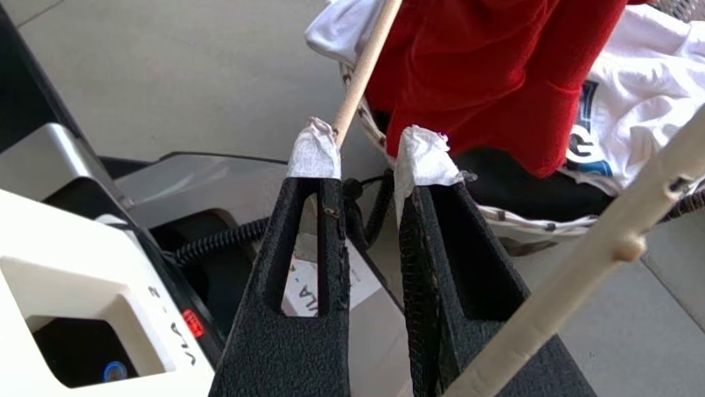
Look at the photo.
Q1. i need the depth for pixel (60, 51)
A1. roughly 99.0 cm

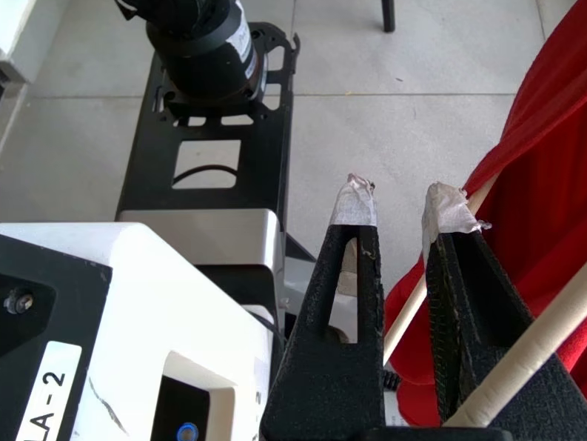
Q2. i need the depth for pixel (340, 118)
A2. roughly 108.0 cm

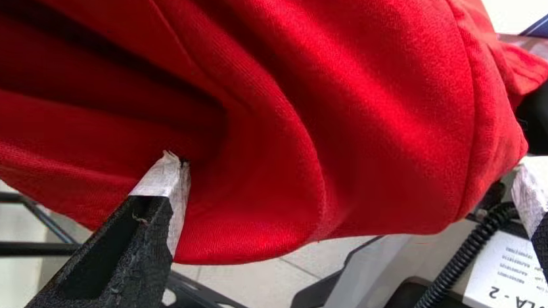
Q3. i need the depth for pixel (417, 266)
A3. roughly 51.2 cm

